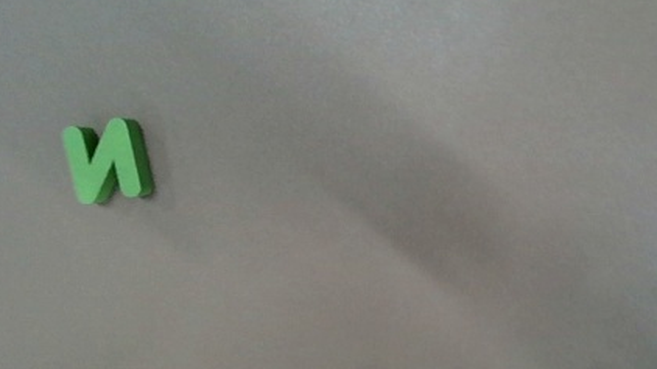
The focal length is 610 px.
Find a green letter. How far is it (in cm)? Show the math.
Pixel: (109, 161)
Edges: (69, 169), (147, 154)
Apparent size = sqrt((147 - 69)^2 + (169 - 154)^2) = 79 px
Real size: about 3.4 cm
Depth = focal length * real size / apparent size = 610 * 3.4 / 79 = 26.3 cm
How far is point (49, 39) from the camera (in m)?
0.246
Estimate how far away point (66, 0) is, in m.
0.242
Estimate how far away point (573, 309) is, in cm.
23.0
